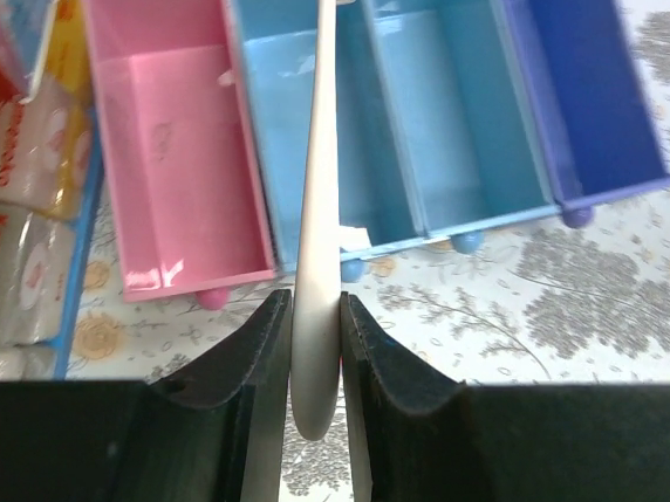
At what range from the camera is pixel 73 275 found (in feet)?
0.900

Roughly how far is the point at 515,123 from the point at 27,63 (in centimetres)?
23.8

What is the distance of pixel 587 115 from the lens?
310 millimetres

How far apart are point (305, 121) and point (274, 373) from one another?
25.5 cm

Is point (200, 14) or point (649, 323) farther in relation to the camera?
point (649, 323)

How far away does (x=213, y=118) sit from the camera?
0.302 m

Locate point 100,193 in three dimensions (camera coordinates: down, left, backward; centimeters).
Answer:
(-3.7, 15.2, -29.1)

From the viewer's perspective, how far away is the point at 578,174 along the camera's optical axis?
0.330 meters

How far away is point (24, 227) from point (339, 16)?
0.230 m

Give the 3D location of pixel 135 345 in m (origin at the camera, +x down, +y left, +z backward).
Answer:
(0.060, 0.127, -0.287)

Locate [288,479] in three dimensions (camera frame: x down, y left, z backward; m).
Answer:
(0.145, 0.030, -0.291)

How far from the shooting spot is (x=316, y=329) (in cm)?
13.0

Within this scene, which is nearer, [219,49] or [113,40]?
[113,40]

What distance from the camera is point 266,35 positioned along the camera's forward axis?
0.310 meters

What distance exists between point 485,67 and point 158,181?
0.218m

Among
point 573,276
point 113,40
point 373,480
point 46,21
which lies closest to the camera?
point 373,480

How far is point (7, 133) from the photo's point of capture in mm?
224

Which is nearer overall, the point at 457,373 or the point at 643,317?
the point at 457,373

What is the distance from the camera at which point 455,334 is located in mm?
313

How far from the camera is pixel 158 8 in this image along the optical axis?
0.261 metres

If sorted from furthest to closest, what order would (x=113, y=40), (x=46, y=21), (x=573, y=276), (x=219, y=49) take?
1. (x=573, y=276)
2. (x=219, y=49)
3. (x=113, y=40)
4. (x=46, y=21)

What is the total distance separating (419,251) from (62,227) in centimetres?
22.3

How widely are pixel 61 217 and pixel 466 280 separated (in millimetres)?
257
